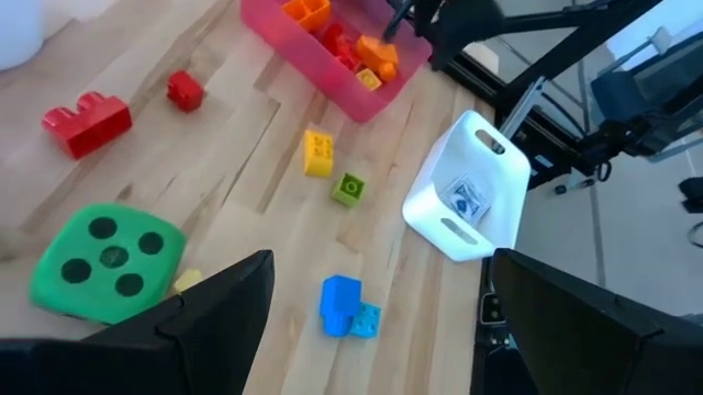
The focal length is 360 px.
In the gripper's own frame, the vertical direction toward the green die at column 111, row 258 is down.
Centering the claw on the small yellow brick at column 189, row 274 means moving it 6.2 in left and 4.4 in down.
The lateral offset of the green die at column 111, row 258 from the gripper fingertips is 7.2 in left.
